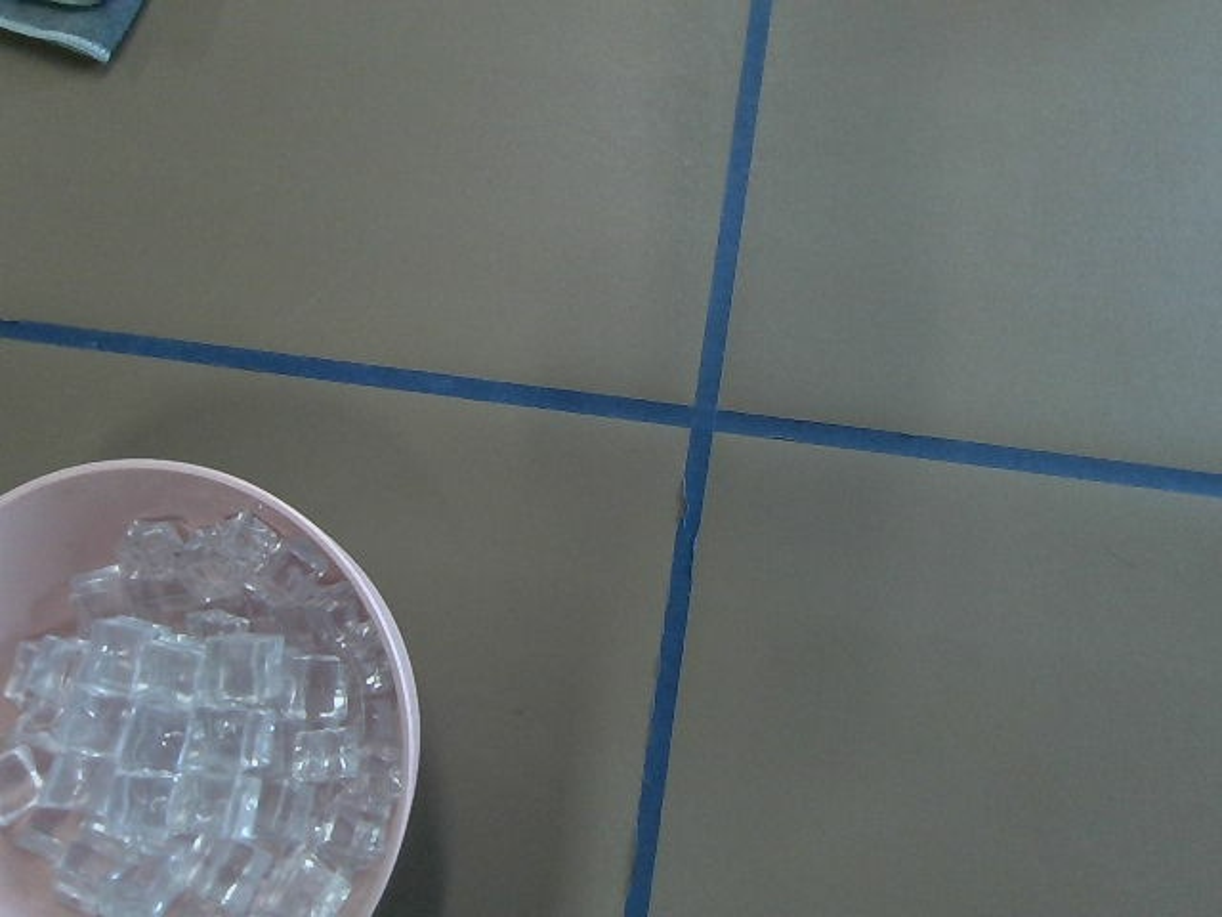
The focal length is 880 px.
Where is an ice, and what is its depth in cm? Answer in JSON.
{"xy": [239, 673], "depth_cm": 33.7}
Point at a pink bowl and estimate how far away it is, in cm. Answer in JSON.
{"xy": [62, 520], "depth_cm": 33.4}
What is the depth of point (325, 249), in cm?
42.0
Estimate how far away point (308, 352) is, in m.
0.414
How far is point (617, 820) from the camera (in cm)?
37.8
